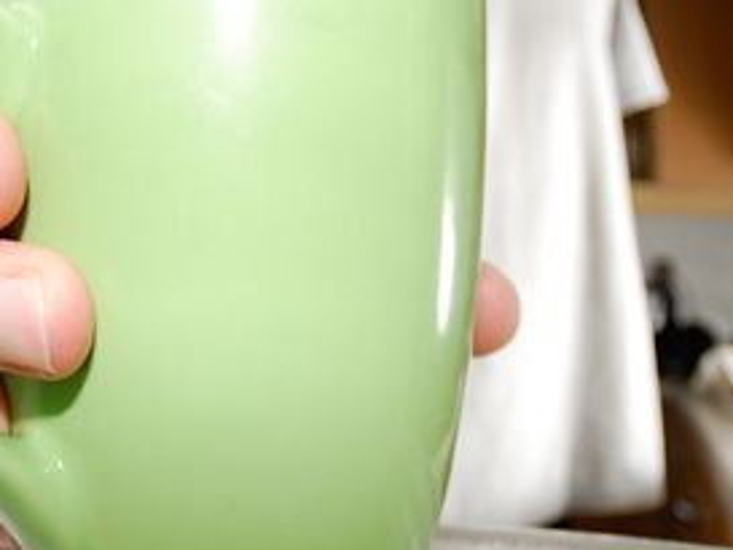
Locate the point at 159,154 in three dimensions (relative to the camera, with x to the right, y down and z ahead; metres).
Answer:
(-0.04, -0.02, 0.21)

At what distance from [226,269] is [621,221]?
0.96 metres

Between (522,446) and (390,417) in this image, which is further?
(522,446)

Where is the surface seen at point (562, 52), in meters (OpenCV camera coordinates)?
(0.19, -0.22, 1.12)

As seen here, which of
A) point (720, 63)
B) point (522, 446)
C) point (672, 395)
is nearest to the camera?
point (522, 446)

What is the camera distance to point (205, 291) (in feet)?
0.68

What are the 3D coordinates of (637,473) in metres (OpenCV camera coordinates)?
(0.29, 0.22, 1.20)

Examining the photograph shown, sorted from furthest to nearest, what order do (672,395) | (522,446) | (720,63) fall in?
(720,63), (672,395), (522,446)

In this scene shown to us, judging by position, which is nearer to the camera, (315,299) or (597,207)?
(315,299)

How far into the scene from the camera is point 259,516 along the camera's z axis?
210 mm

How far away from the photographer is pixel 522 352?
3.64ft

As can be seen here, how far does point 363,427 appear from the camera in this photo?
216 mm

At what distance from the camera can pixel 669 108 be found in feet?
8.43

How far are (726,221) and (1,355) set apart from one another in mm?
2988

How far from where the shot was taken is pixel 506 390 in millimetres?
1086

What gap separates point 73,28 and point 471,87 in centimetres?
8

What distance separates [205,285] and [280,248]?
0.02 metres

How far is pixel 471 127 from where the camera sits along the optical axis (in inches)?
9.6

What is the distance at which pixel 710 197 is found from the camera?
8.75 ft

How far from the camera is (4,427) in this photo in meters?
0.24

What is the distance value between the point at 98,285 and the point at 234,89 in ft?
0.15

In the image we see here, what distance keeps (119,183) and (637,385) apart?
1.08m

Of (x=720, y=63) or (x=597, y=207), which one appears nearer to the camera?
(x=597, y=207)
